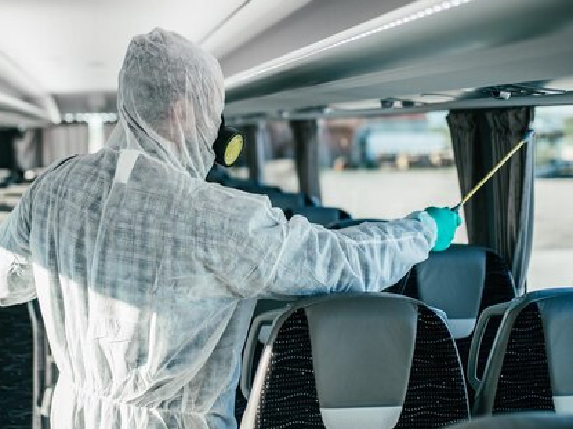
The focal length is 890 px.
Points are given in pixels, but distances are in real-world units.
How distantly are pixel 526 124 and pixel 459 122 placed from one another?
0.70 metres

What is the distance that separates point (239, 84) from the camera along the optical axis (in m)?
6.67

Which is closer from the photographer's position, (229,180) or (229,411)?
(229,411)

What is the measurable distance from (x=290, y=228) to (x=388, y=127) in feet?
38.0

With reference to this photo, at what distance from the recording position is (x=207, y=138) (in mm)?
2385

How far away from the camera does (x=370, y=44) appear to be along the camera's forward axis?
3.60 meters

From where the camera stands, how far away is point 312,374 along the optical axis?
234 centimetres

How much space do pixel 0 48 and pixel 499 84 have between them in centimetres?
564

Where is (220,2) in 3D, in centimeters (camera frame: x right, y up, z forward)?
(-41, 132, 556)

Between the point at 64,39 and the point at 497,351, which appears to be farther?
the point at 64,39

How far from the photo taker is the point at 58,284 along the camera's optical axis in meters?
2.33

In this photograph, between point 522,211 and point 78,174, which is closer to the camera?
point 78,174

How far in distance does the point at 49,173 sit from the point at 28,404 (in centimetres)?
187

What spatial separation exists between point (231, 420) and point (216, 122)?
0.81 metres

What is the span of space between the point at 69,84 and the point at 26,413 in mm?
10144

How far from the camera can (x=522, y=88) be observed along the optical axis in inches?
162

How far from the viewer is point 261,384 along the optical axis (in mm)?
2320

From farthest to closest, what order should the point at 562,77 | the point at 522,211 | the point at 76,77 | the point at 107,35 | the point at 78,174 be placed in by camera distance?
the point at 76,77 > the point at 107,35 > the point at 522,211 > the point at 562,77 > the point at 78,174

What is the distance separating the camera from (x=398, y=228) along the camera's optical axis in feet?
8.04

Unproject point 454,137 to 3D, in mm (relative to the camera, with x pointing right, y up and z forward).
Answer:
(1184, 544, 6368)

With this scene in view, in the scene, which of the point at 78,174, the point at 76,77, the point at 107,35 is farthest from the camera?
the point at 76,77

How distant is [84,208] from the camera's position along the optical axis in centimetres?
224

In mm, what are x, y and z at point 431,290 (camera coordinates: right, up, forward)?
(668, -351, 4154)
